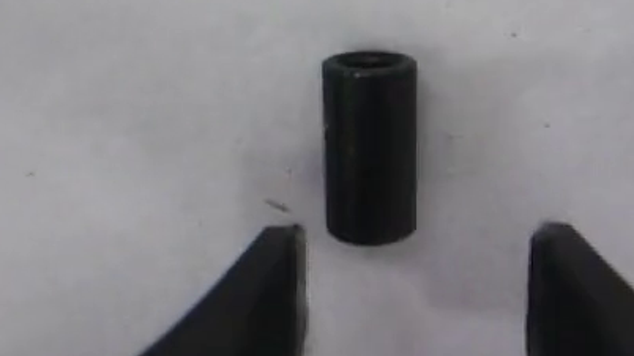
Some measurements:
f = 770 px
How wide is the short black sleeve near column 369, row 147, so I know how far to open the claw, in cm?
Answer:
1.8 cm
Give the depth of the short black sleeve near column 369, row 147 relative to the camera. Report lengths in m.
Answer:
0.144 m
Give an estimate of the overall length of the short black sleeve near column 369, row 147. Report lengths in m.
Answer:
0.038 m
